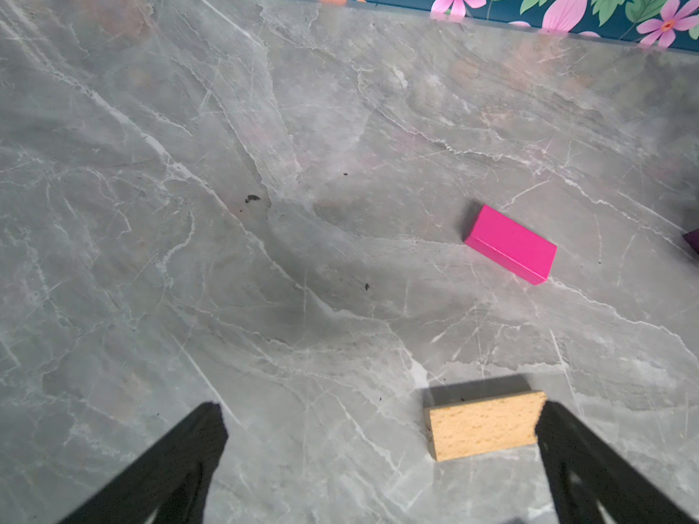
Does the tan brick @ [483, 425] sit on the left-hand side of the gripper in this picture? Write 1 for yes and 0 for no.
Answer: 0
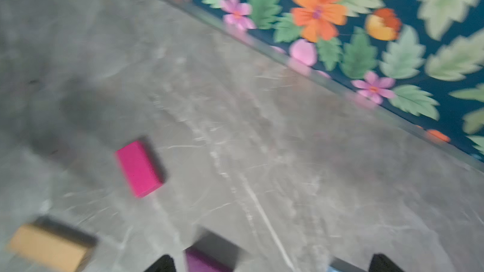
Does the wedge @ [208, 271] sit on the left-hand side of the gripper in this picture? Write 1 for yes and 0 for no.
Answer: 1
